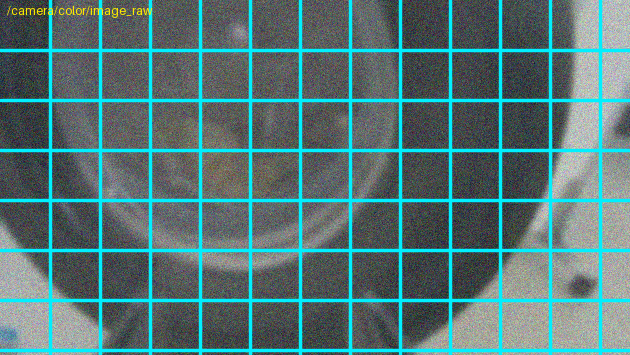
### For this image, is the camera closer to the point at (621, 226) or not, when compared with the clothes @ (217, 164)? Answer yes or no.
no

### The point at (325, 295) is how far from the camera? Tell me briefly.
0.380 metres or so.

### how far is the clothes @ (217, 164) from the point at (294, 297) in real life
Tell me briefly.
About 0.171 metres.

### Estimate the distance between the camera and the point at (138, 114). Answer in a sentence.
It's roughly 0.464 metres from the lens.

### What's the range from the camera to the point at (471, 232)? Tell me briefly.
0.318 metres.

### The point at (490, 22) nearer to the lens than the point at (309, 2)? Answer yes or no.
yes

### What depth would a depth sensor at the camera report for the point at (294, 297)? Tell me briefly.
About 0.392 metres from the camera.

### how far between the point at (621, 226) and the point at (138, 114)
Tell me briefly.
Close to 1.752 metres.

